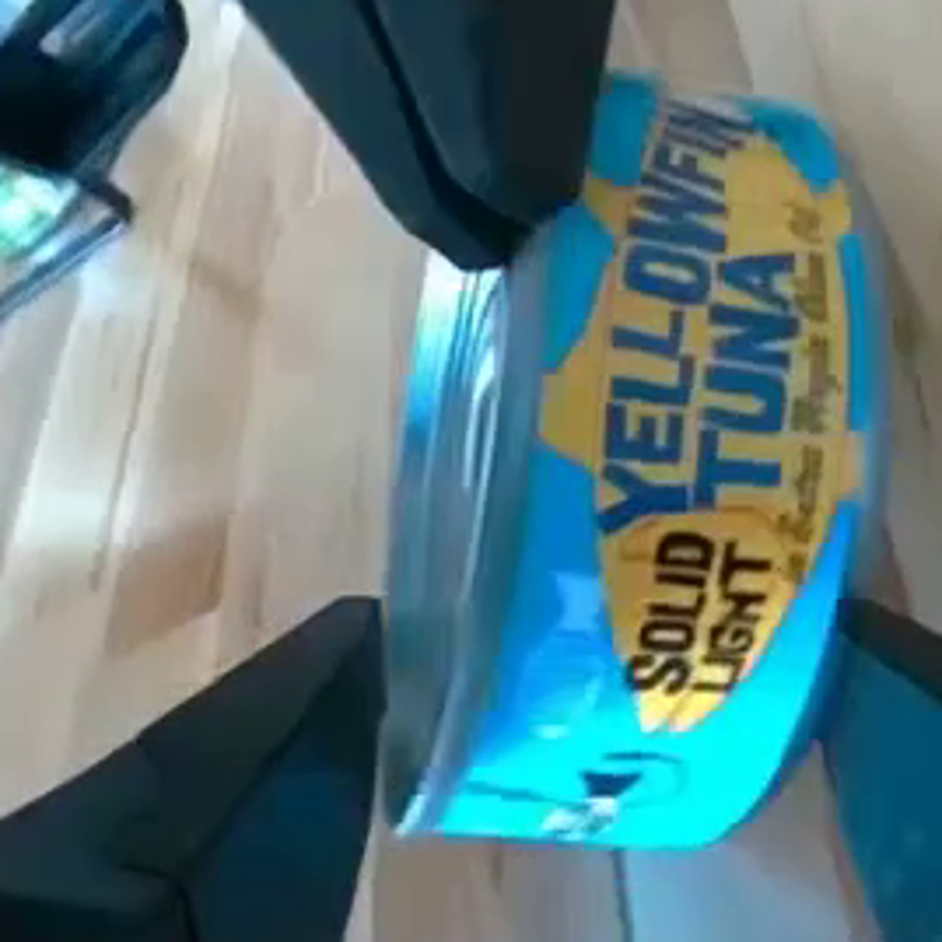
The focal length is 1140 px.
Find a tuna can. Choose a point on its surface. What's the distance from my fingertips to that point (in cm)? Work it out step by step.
Where the fingertips would meet: at (613, 653), depth: about 11.0 cm
Tuna can: at (635, 499), depth: about 8.7 cm
Ahead = object depth - fingertip depth = 8.7 - 11.0 = -2.3 cm
Right of the fingertips: about 0.0 cm
Down from the fingertips: about -1.6 cm
Total distance = sqrt(ahead^2 + right^2 + down^2) = sqrt((-2.3)^2 + 0.0^2 + (-1.6)^2) = 2.8 cm
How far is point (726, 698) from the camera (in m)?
0.093
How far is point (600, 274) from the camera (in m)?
0.087
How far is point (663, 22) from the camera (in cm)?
24.0
